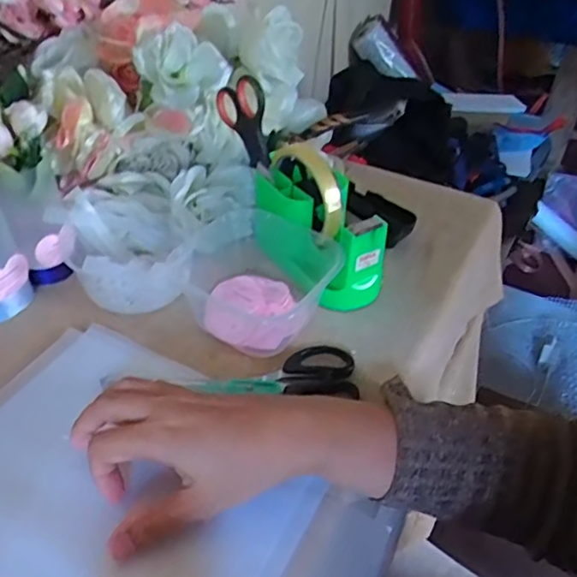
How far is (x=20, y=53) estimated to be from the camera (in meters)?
0.56

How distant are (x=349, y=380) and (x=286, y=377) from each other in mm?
49

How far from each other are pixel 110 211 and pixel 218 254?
10.7 cm

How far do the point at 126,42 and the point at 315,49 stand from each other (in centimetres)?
88.3

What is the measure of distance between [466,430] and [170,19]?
0.43 m

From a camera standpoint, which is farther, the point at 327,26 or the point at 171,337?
the point at 327,26

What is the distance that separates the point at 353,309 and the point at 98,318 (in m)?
0.22

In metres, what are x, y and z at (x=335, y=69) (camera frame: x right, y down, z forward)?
(0.110, -0.514, 1.322)

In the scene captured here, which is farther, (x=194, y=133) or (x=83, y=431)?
(x=194, y=133)

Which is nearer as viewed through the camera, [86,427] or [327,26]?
[86,427]

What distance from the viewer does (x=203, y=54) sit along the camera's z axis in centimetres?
52.8

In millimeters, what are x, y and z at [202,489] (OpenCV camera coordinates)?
(-50, 116, 325)

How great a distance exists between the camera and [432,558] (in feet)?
1.57

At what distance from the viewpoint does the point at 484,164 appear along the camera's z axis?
3.437ft

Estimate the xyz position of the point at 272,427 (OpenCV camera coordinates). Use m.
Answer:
(-0.009, 0.082, 0.332)

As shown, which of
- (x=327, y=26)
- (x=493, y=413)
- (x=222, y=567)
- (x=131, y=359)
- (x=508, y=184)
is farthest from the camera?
(x=327, y=26)

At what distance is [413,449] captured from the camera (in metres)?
0.35

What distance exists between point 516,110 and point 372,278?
93.0 centimetres

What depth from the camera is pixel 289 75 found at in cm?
58.5

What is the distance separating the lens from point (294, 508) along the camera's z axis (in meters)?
0.35

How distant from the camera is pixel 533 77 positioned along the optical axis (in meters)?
2.21

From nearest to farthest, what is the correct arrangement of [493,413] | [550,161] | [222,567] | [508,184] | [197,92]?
[222,567], [493,413], [197,92], [508,184], [550,161]

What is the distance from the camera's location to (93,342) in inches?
17.66
